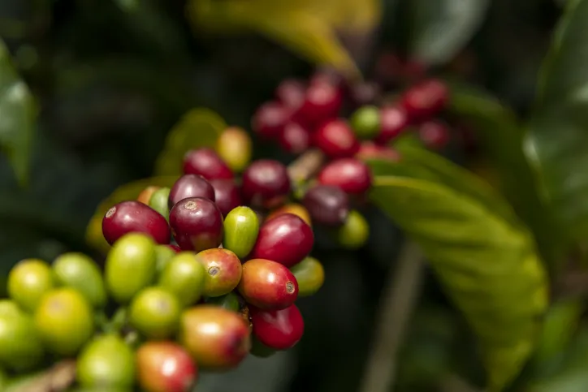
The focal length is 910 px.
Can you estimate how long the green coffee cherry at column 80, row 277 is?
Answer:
About 1.3 centimetres
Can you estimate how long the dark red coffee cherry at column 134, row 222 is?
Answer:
About 1.4 centimetres
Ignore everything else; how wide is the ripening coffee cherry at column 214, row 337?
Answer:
About 1.2 centimetres
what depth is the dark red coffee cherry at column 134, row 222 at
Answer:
About 19.3 centimetres
